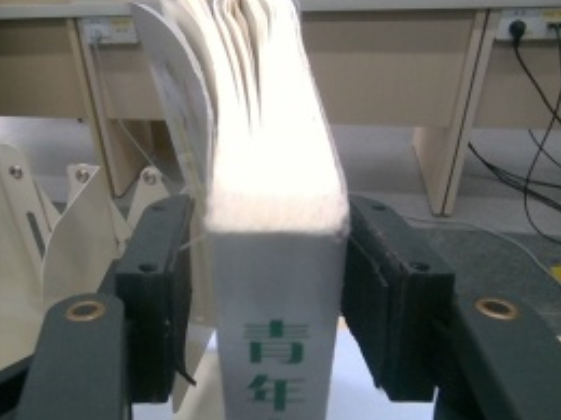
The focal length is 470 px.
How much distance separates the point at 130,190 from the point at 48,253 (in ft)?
5.269

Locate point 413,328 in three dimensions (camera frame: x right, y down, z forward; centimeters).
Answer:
(2.0, 1.8, 7.5)

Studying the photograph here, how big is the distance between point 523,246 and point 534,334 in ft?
5.306

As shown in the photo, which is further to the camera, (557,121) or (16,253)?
(557,121)

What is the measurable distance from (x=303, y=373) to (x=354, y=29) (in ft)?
4.503

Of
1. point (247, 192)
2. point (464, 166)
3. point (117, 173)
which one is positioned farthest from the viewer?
point (464, 166)

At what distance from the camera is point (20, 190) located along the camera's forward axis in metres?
0.299

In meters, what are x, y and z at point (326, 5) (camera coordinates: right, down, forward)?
(0.121, -0.553, 1.276)

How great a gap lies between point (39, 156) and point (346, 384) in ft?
6.664

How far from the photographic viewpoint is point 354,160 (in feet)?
6.478

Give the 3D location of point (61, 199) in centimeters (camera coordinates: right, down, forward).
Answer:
(-83.6, -4.0, 170.0)

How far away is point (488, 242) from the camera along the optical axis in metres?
1.535

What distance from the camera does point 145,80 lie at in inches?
57.31

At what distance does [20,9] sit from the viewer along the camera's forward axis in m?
1.342

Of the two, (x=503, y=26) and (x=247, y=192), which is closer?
(x=247, y=192)

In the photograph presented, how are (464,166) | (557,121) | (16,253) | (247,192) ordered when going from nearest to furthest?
(247,192), (16,253), (557,121), (464,166)

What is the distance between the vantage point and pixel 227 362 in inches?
2.66

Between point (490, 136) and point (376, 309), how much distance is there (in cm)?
218.6

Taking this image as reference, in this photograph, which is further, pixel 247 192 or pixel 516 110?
pixel 516 110

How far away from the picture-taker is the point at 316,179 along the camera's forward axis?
6.2 cm

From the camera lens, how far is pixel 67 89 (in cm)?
149.0

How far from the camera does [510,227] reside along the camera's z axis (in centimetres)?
159.9

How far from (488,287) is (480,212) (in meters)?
0.382
